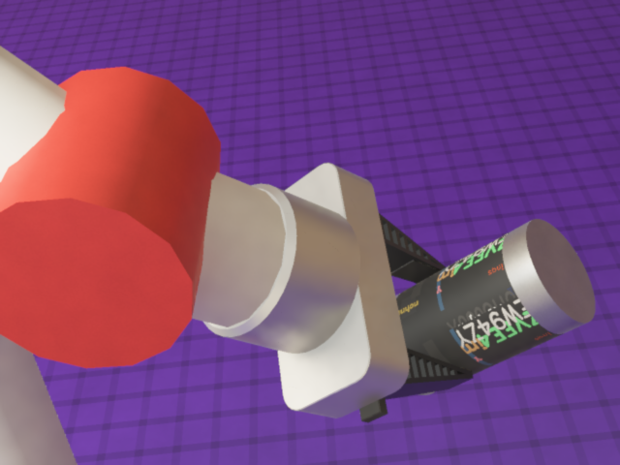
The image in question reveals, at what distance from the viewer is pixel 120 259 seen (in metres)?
0.31

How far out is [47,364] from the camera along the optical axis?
103.0cm

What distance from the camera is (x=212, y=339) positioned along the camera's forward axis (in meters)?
1.03

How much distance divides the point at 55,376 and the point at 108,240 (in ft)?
2.48

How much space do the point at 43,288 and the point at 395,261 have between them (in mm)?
225

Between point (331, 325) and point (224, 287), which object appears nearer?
point (224, 287)

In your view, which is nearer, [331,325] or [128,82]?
[128,82]

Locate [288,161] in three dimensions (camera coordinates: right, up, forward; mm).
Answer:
(-32, 106, 1304)

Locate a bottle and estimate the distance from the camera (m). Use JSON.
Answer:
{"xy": [499, 299], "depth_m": 0.451}

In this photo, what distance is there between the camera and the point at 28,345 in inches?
13.55

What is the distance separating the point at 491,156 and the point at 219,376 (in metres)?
0.53

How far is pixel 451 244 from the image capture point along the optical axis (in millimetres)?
1113

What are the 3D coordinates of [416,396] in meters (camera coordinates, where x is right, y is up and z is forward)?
(0.112, -0.174, 0.928)

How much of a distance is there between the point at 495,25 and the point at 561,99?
276 millimetres

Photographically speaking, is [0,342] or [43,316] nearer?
[43,316]

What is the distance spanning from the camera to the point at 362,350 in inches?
15.60

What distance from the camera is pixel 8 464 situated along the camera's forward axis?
0.55 meters

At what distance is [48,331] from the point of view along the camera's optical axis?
0.34 m
